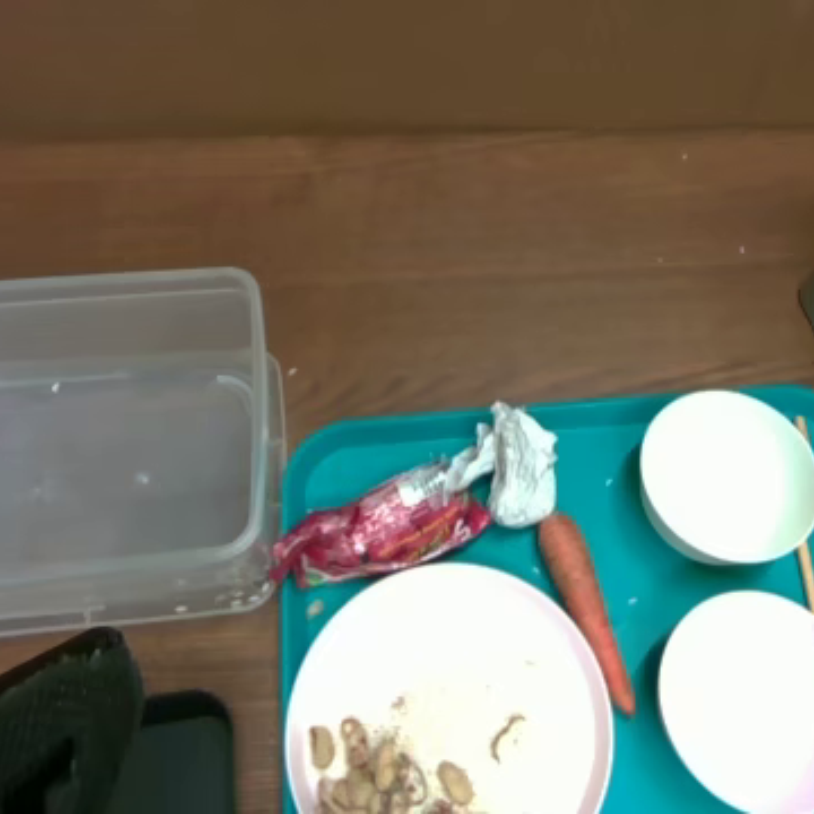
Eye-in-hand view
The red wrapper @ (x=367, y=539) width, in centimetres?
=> 5
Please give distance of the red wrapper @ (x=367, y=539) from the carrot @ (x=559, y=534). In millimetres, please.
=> 121
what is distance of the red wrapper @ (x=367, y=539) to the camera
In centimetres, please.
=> 46
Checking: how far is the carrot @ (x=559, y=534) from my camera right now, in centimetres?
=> 47
